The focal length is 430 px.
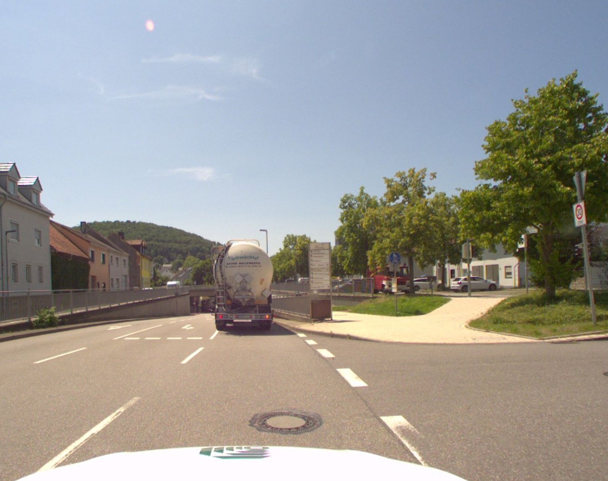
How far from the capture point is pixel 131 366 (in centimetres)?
795

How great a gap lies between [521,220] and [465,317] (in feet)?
13.1

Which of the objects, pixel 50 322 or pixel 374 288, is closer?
pixel 50 322

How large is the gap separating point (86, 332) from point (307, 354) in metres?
12.5

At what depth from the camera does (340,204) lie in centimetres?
4142

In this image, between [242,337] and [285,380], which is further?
[242,337]

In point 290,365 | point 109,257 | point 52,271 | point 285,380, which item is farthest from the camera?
point 109,257

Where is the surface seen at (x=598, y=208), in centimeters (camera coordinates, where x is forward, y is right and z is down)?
(1653, 960, -92)

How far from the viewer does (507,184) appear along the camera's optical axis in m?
17.9

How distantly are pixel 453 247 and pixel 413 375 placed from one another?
147 ft

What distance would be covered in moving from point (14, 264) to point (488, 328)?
2806 centimetres

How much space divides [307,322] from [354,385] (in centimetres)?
1526

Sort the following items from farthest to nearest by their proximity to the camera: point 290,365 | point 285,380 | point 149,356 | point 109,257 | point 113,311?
point 109,257 > point 113,311 > point 149,356 > point 290,365 > point 285,380

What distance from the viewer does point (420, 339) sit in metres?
12.7

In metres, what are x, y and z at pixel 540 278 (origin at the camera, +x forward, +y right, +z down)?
(17.68, 8.56, 1.53)

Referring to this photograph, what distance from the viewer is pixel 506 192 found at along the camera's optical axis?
16148 mm

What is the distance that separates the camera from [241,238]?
1768 centimetres

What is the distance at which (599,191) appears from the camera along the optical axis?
1566 centimetres

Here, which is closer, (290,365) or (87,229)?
(290,365)

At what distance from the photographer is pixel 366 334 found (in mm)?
14217

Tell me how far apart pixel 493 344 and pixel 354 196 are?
31150 millimetres

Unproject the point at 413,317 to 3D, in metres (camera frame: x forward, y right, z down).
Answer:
(19.17, 4.49, 3.34)

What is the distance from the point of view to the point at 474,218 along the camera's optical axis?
58.3 feet
